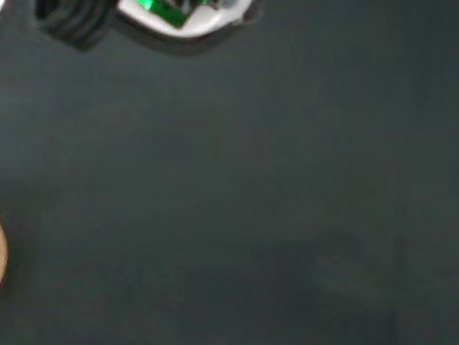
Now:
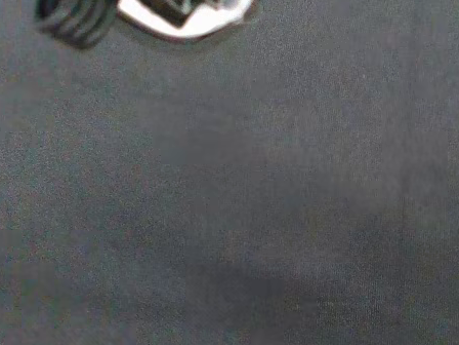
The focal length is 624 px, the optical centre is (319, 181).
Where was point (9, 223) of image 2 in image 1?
[190, 322]
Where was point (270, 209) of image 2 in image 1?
[324, 318]
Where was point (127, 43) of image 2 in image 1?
[247, 217]
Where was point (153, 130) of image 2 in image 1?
[261, 270]
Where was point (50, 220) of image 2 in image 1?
[211, 321]
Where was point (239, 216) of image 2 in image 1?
[307, 321]
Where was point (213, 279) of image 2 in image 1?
out of view
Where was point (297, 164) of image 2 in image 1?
[339, 291]
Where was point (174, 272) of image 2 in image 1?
out of view
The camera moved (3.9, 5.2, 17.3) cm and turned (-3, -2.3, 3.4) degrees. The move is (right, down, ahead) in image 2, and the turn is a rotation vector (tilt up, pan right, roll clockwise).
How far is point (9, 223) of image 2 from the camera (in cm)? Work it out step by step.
In image 1: (190, 322)
Lens distortion: small
Without the rotation = (190, 322) rotated by (3, 2.3, -3.4) degrees = (225, 294)
Parallax in x = 225 − 9 = 216 px
Pixels from centre = 225 − 319 = -94 px
Depth = (focal length × move right − pixels from centre × move ahead) / parallax = (624 × 3.9 − (-94) × 17.3) / 216 = (2433.6 − (-1626.2)) / 216 = 4059.8 / 216 = 18.8 cm
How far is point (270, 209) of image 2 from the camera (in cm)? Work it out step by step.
In image 1: (324, 318)
Lens distortion: small
Without the rotation = (324, 318) rotated by (3, 2.3, -3.4) degrees = (356, 283)
Parallax in x = 356 − 270 = 86 px
Pixels from centre = 356 − 319 = 37 px
Depth = (focal length × move right − pixels from centre × move ahead) / parallax = (624 × 3.9 − 37 × 17.3) / 86 = (2433.6 − 640.1) / 86 = 1793.5 / 86 = 20.9 cm
